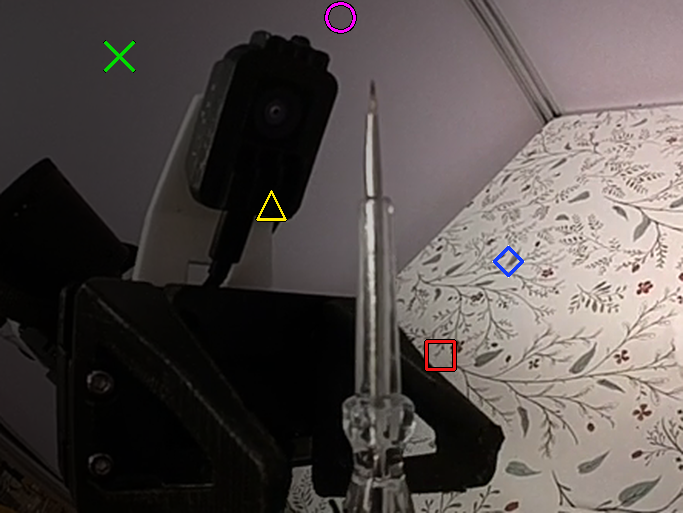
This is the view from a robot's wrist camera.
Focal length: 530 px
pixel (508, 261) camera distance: 23.8 inches
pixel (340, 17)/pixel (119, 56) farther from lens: pixel (340, 17)
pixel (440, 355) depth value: 21.9 inches
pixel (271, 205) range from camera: 6.5 inches
